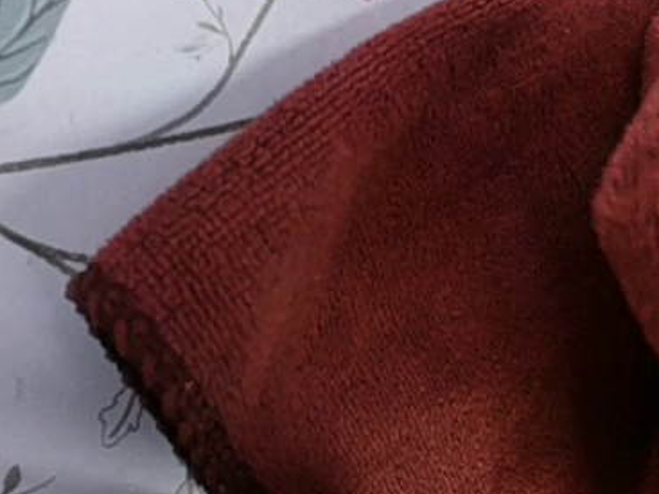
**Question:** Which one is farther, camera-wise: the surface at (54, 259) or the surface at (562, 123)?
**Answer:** The surface at (562, 123)

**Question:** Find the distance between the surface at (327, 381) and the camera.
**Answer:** 9.2 cm

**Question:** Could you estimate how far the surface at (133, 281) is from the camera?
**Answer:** 7.2 cm

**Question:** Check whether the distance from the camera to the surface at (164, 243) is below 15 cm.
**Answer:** Yep

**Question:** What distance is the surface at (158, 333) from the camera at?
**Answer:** 7.2 cm

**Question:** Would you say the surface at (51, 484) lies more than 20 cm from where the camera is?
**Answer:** Nope

